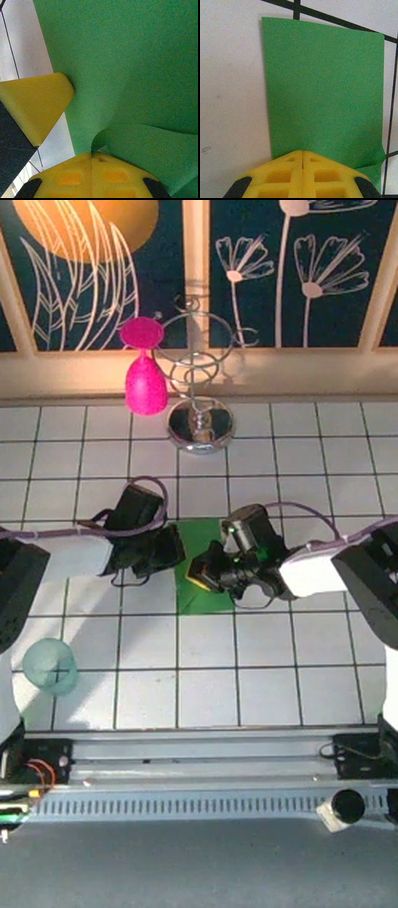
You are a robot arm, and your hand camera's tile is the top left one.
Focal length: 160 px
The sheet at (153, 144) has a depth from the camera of 6.4 centimetres.
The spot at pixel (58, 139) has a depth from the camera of 13.5 centimetres.
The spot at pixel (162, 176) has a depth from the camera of 6.4 centimetres.
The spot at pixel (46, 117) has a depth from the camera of 7.7 centimetres.
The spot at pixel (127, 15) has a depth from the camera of 5.9 centimetres.
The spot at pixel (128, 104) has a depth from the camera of 6.9 centimetres.
